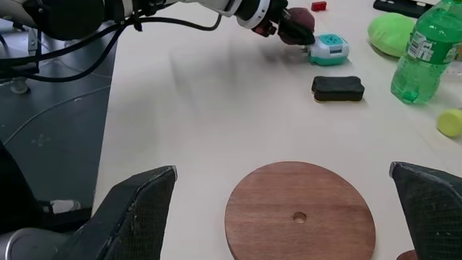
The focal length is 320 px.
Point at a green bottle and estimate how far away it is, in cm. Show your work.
Pixel: (438, 34)
Edges: (413, 29), (457, 52)
Apparent span = sqrt((457 - 413)^2 + (52 - 29)^2) = 50 px
True span: about 6.1 cm
Distance from the camera = focal length * true span / apparent span = 320 * 6.1 / 50 = 39.0 cm
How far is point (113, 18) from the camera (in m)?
0.326
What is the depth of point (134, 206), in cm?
7.0
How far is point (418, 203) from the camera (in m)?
0.087
